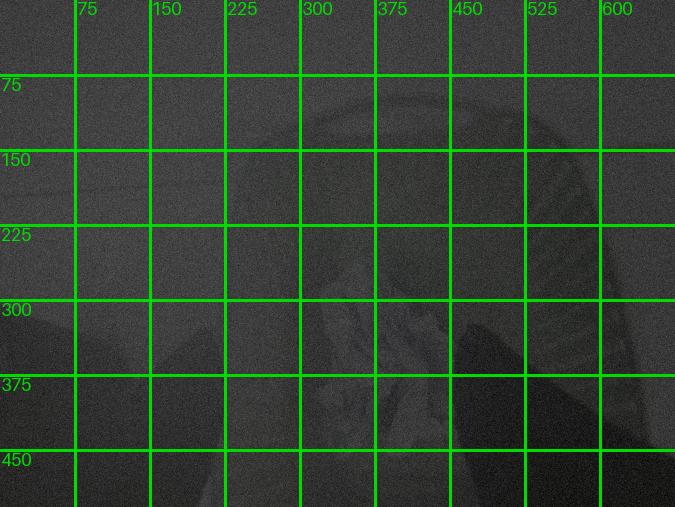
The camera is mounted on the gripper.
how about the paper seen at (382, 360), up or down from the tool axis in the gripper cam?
Go down.
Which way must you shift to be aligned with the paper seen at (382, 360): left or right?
Confirmed: right.
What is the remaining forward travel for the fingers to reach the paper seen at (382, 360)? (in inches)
4 in forward.
